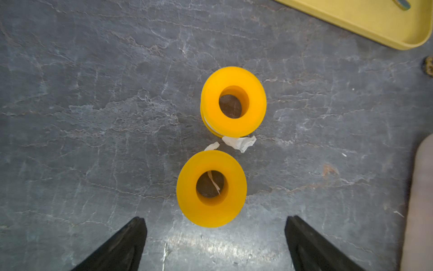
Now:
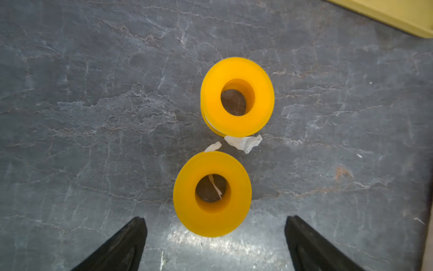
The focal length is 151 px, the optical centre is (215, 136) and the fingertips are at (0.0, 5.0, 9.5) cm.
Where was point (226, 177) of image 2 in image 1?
[224, 174]
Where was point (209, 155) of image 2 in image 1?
[208, 154]
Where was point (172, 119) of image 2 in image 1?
[174, 121]
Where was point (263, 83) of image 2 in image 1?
[256, 89]
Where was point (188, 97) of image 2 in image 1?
[189, 102]
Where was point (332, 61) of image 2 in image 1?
[318, 69]
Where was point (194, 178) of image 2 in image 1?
[195, 174]
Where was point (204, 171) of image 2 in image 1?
[204, 168]
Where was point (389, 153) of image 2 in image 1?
[370, 152]
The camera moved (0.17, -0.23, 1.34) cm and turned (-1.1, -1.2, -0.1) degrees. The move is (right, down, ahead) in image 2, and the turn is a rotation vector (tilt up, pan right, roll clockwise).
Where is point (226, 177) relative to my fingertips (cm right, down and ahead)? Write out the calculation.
In image 1: (224, 174)
Lens distortion: small
With the camera's turn undone = (224, 174) rotated by (1.1, 1.2, 0.1) degrees = (227, 171)
Shift in y = 171 - 177 = -6 px, too small to triangulate
Depth by eye ≈ 11.3 cm
Right of the camera ≈ 0.8 cm
Down from the camera ≈ 2.8 cm
Offset = (right, down, depth) - fingertips = (0.8, 2.8, 11.3) - (0.0, 5.0, 9.5) = (0.8, -2.2, 1.8) cm
Is that point where the fingertips would close? no
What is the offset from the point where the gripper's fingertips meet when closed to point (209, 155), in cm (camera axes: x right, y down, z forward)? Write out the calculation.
In image 1: (208, 154)
Lens distortion: small
With the camera's turn undone = (208, 154) rotated by (1.1, 1.2, 0.1) degrees = (211, 151)
Shift in y = 151 - 155 = -4 px, too small to triangulate
Depth by eye ≈ 11.2 cm
Right of the camera = (x - centre x) × depth / focal length = (209 - 215) × 11.2 / 151 = -0.4 cm
Down from the camera = (y - centre y) × depth / focal length = (155 - 136) × 11.2 / 151 = 1.4 cm
Offset = (right, down, depth) - fingertips = (-0.4, 1.4, 11.2) - (0.0, 5.0, 9.5) = (-0.4, -3.6, 1.7) cm
Is that point where the fingertips would close? no
